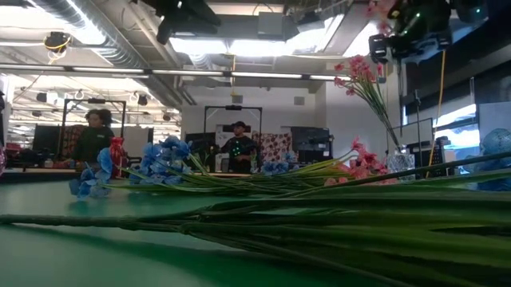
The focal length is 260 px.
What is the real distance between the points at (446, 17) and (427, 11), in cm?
3.6
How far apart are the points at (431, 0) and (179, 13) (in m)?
0.483
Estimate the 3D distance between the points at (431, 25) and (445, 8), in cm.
4.2
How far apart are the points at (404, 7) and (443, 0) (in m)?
0.107
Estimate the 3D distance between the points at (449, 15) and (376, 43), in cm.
14.8
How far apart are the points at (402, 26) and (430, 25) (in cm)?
11.0
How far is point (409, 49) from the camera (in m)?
0.600
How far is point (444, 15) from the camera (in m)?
0.488
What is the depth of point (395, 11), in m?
0.592
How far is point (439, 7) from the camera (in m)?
0.490
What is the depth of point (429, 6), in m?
0.497
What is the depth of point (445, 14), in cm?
48.8
